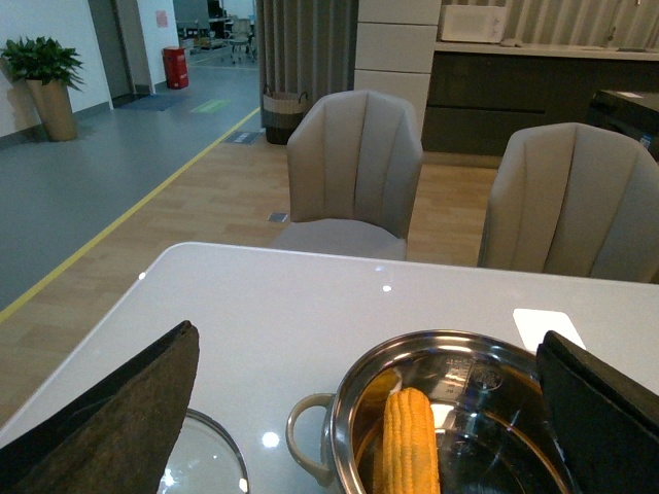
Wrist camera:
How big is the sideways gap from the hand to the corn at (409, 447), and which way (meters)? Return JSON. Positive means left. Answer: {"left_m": -0.058}
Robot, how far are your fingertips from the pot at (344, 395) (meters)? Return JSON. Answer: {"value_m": 0.268}
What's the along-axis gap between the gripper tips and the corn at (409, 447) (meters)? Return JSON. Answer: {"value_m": 0.137}
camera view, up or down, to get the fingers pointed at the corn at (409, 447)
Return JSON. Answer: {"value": "down"}
